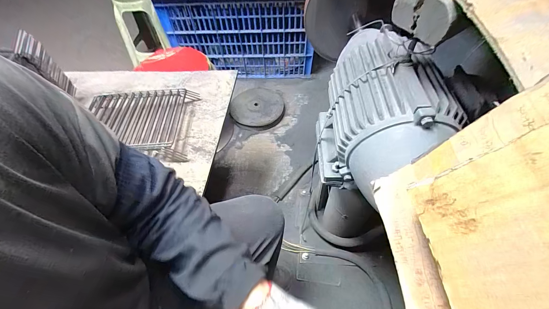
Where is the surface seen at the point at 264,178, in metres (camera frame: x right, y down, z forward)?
(-0.046, 0.109, 1.127)

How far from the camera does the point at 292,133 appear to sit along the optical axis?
1.285m

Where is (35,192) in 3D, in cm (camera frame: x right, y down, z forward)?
(-19.5, 3.1, 20.3)

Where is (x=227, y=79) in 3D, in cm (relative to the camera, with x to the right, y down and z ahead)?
(-14.0, -22.3, 74.7)

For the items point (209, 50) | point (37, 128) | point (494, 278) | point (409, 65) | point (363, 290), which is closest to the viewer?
point (494, 278)

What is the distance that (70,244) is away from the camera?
0.223 m

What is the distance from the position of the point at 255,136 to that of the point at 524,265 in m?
1.171

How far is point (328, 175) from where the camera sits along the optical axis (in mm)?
525

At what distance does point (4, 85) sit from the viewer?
197mm

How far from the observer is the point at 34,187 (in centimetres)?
20.2

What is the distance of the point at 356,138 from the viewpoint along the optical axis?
0.412m

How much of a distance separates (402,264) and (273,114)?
1.133 m

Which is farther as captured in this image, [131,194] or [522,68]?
[131,194]

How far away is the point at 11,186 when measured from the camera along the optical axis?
0.186m

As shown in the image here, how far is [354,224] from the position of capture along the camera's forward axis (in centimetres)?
87.4

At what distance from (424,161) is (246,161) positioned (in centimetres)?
97.4

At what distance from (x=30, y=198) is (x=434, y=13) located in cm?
46.7

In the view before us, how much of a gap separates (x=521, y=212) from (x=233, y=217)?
43.4 centimetres

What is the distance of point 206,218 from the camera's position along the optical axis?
36.4cm

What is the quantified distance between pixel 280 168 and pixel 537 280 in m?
1.021

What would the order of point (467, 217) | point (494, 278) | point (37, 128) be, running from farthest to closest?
1. point (37, 128)
2. point (467, 217)
3. point (494, 278)

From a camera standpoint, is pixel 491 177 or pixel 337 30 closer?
pixel 491 177

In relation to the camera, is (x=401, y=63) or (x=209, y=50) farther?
(x=209, y=50)
